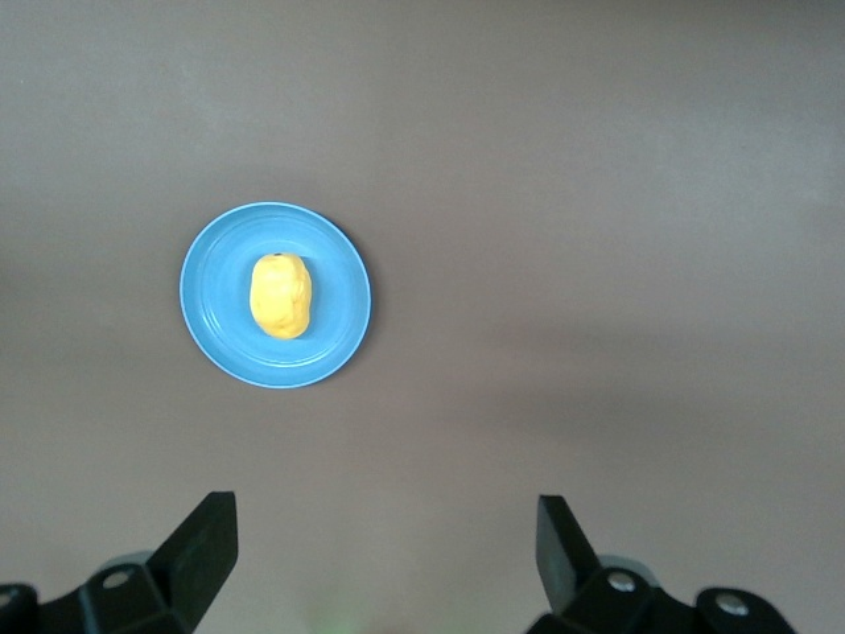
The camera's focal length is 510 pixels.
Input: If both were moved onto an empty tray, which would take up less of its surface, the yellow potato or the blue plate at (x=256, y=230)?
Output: the yellow potato
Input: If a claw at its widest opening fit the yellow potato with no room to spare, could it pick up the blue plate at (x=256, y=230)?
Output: no
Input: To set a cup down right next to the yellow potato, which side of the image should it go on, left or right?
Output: left
